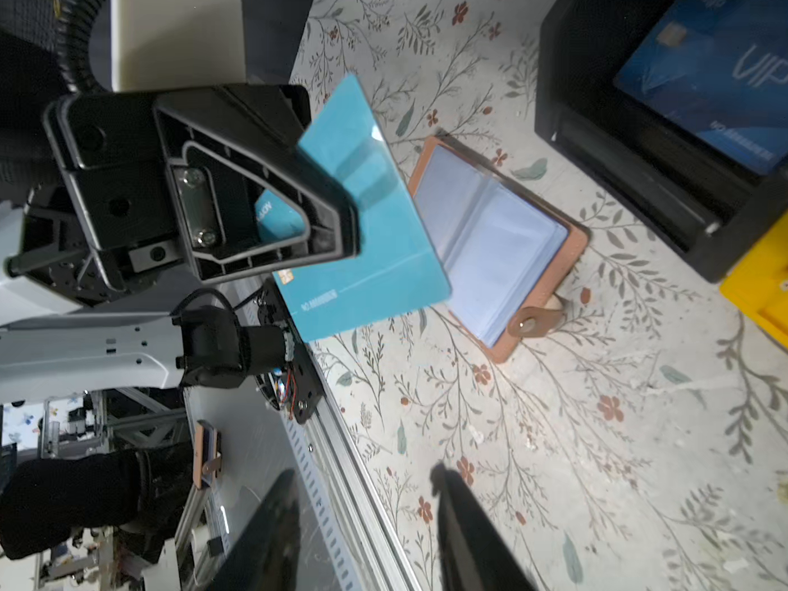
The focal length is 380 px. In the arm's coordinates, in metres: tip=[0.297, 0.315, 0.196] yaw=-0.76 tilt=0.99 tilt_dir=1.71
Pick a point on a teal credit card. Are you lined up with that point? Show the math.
Teal credit card: pixel (340, 295)
Spot straight below the gripper: (629, 396)
Error right in the image ≈ -0.024 m
Error up in the image ≈ 0.047 m
Image right, in the arm's axes = (cos(yaw), sin(yaw)) = (cos(-0.76), sin(-0.76)) = (0.725, -0.689)
Image up, in the arm's axes = (-sin(yaw), cos(yaw)) = (0.689, 0.725)
Move = error right × image right + error up × image up = -0.024 × (0.725, -0.689) + 0.047 × (0.689, 0.725) = (0.015, 0.051) m
Target = tip + move = (0.297, 0.315) + (0.015, 0.051) = (0.312, 0.366) m
Length of the move = √(0.015² + 0.051²) = 0.053 m
Lined up (within 0.02 m)? 0.053 ≥ 0.02, so no
